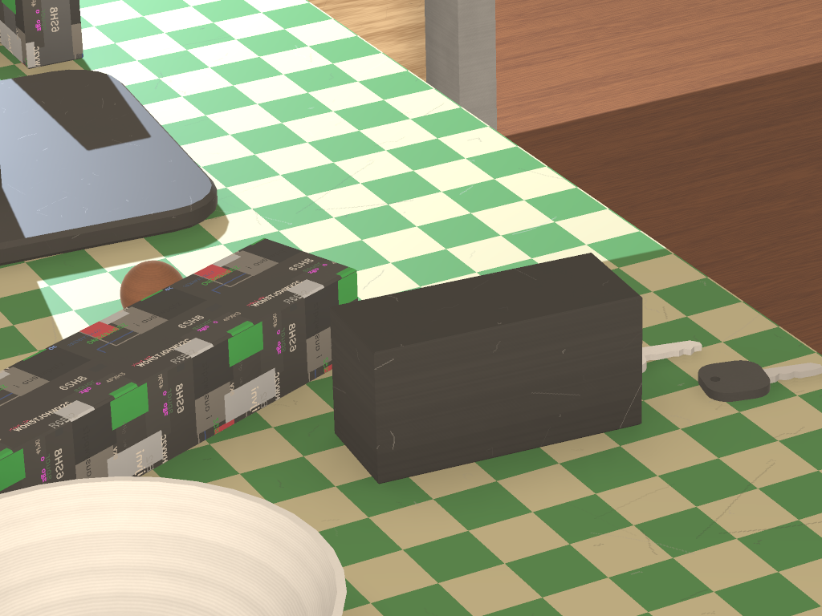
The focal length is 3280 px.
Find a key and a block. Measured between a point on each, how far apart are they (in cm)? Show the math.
Key: at (747, 378), depth ≈ 120.4 cm
Block: at (486, 366), depth ≈ 114.4 cm
Difference across the image ≈ 9.7 cm
Depth difference = 120.4 - 114.4 = 6.0 cm
Distance = sqrt(difference across the image^2 + depth difference^2) = sqrt(9.7^2 + 6.0^2) = 11.4 cm
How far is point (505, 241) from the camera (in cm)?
132.4
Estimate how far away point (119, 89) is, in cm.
145.3
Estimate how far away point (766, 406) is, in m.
1.192
